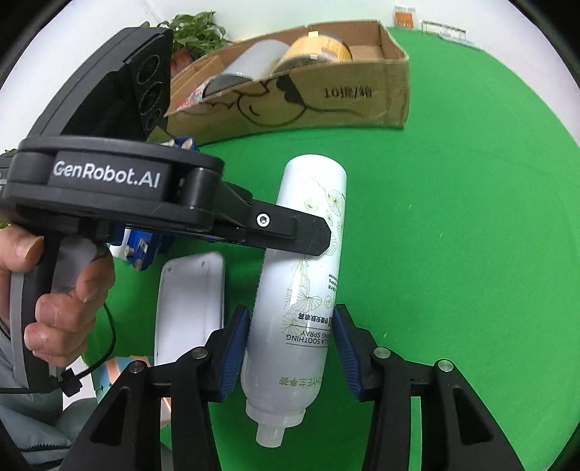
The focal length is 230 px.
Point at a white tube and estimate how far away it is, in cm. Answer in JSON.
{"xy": [290, 329], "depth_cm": 10.4}
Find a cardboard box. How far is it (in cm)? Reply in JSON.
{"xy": [367, 90], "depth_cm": 17.3}
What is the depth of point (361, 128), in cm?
21.1
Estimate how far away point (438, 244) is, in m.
0.141
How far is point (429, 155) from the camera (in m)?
0.172
